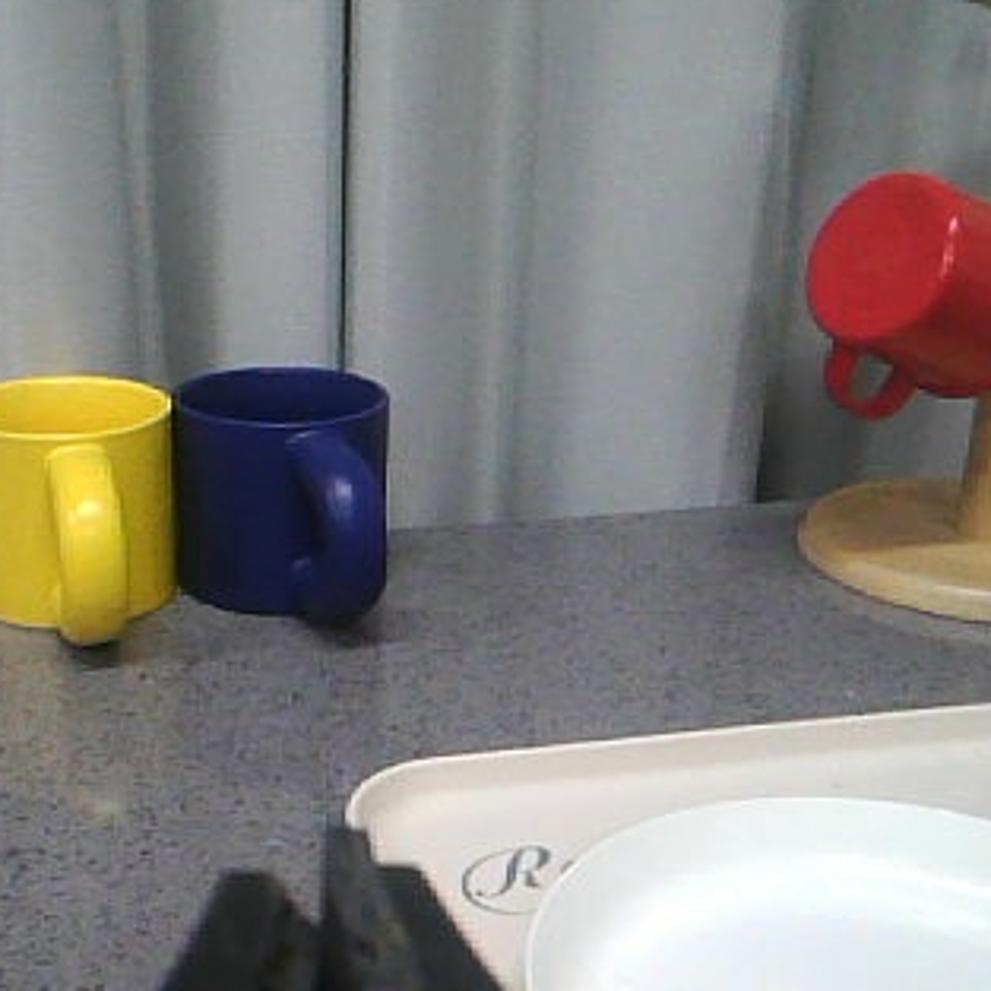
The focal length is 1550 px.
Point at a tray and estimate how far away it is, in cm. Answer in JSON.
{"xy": [489, 827], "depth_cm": 47.5}
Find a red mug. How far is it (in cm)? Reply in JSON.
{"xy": [938, 283], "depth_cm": 55.2}
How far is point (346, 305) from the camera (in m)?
0.68
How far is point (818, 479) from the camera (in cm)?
76.3
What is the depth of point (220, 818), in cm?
48.2
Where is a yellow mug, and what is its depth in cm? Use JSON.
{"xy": [61, 457], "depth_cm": 57.9}
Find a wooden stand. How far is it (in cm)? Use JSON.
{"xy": [983, 546], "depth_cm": 66.1}
